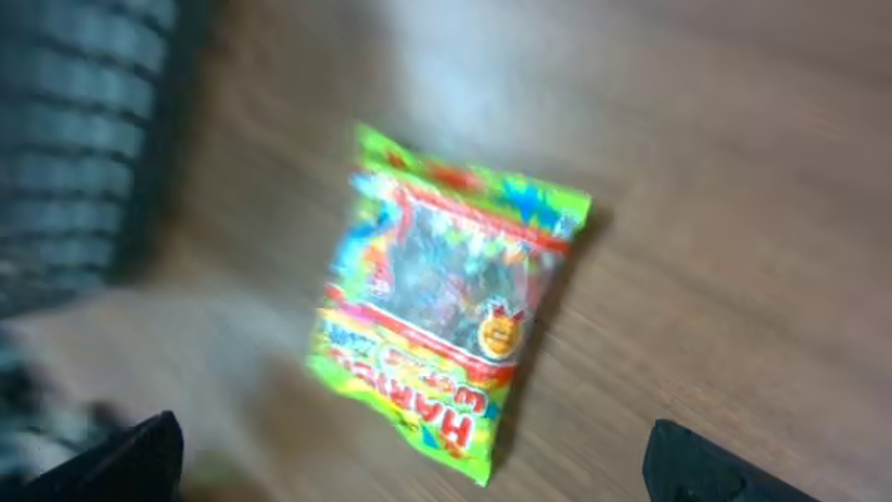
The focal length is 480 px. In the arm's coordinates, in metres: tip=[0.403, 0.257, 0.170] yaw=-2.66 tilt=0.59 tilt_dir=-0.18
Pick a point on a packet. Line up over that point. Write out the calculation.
Packet: pixel (463, 230)
Going straight down, the gripper lands at: (576, 306)
Gap right in the picture ≈ -0.055 m
Gap up in the picture ≈ 0.041 m
Picture right, in the arm's axes = (cos(yaw), sin(yaw)) = (cos(-2.66), sin(-2.66)) = (-0.886, -0.463)
Picture up, in the arm's axes = (-sin(yaw), cos(yaw)) = (0.463, -0.886)
Move = gap right × picture right + gap up × picture up = -0.055 × (-0.886, -0.463) + 0.041 × (0.463, -0.886) = (0.068, -0.011) m
New position = tip + move = (0.403, 0.257) + (0.068, -0.011) = (0.471, 0.246) m
Length of the move = √(0.068² + (-0.011)²) = 0.069 m
Lined up before the move (within 0.02 m)? 0.069 ≥ 0.02, so no
